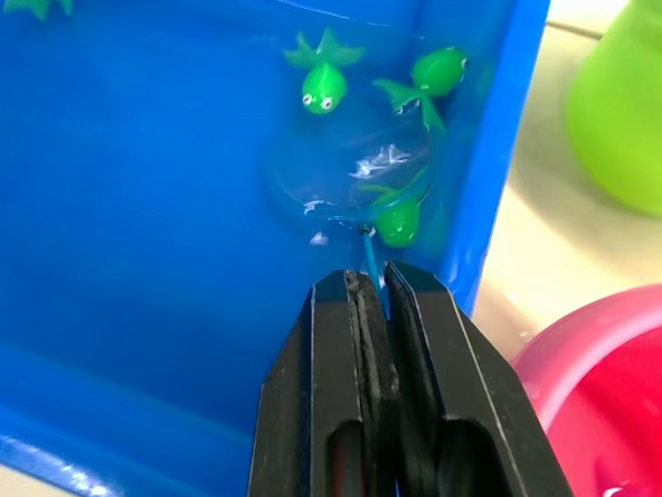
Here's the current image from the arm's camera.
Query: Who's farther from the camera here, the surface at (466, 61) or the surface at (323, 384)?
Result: The surface at (466, 61)
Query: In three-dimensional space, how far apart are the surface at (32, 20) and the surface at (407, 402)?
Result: 23.7 cm
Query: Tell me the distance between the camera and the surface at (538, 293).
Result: 18.8 cm
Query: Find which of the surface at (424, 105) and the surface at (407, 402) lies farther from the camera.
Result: The surface at (424, 105)
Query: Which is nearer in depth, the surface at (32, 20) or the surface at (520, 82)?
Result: The surface at (520, 82)
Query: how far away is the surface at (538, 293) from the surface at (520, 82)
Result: 10.5 cm
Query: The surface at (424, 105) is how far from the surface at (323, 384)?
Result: 14.4 cm
